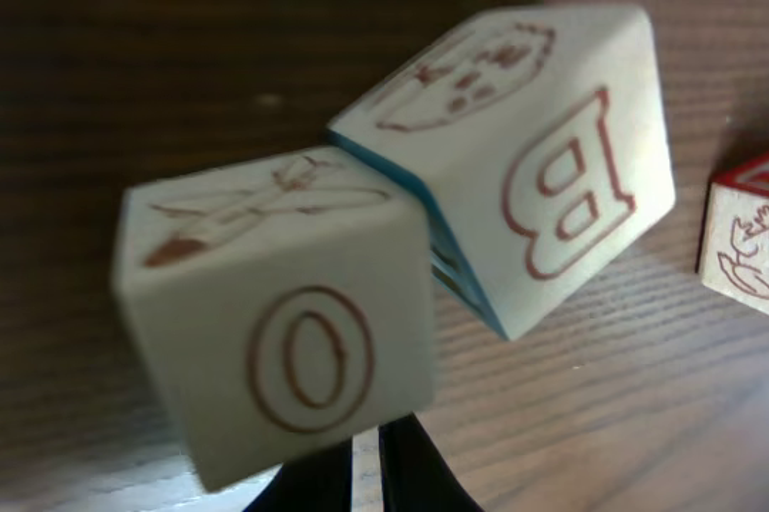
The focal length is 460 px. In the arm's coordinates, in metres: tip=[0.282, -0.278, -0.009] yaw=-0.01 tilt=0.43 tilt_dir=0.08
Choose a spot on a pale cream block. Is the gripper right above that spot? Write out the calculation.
Pale cream block: at (758, 251)
Where the gripper would land: (356, 413)
Offset right in the picture ≈ 0.096 m
Offset up in the picture ≈ 0.027 m
Picture right, in the arm's axes = (cos(yaw), sin(yaw)) = (cos(-0.01), sin(-0.01)) = (1.000, -0.010)
Picture up, in the arm's axes = (-sin(yaw), cos(yaw)) = (0.010, 1.000)
Move = offset right · picture right + offset up · picture up = 0.096 · (1.000, -0.010) + 0.027 · (0.010, 1.000) = (0.096, 0.026) m
Target = tip + move = (0.282, -0.278) + (0.096, 0.026) = (0.378, -0.252) m
Length of the move = √(0.096² + 0.026²) = 0.099 m
Lined up (within 0.02 m)? 0.099 ≥ 0.02, so no
